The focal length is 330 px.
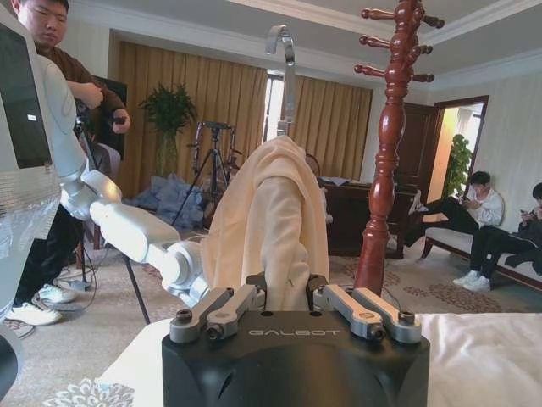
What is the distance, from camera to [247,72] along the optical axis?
5106 millimetres

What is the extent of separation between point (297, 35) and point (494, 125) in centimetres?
269.6

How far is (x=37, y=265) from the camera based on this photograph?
1.686 m

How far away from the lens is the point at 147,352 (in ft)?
2.326

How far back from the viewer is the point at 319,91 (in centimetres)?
542.5

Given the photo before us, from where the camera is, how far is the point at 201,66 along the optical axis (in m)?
4.837

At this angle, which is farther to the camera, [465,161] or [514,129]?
[465,161]

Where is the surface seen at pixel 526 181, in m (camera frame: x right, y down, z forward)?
(2.886, -0.263, 3.656)

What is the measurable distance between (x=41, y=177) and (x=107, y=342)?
1612mm

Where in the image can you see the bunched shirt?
(267, 225)

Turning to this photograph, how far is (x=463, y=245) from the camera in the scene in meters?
3.531

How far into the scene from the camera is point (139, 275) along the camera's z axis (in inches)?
98.99

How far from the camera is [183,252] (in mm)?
628

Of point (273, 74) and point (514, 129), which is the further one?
point (273, 74)

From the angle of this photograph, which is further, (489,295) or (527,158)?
(527,158)

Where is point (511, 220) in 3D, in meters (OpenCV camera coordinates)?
(2.816, 0.167, 3.777)

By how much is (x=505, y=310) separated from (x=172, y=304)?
2700 mm

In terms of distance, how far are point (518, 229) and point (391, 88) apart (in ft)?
10.720
